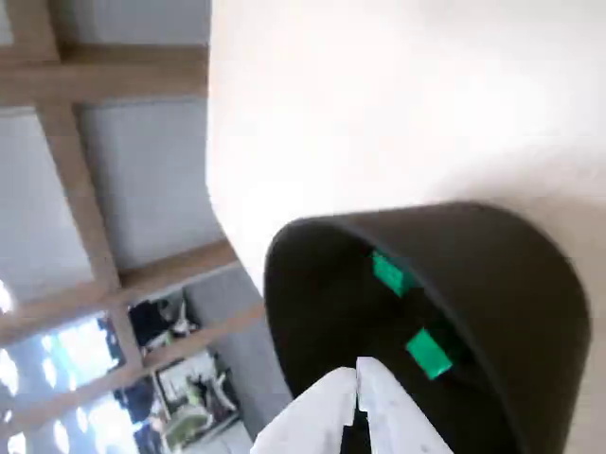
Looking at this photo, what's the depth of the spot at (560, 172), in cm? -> Roughly 13.0cm.
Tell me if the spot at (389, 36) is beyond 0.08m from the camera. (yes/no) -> yes
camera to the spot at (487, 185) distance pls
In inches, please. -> Looks like 6.2in.
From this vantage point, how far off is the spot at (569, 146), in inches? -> It's roughly 4.9in from the lens.
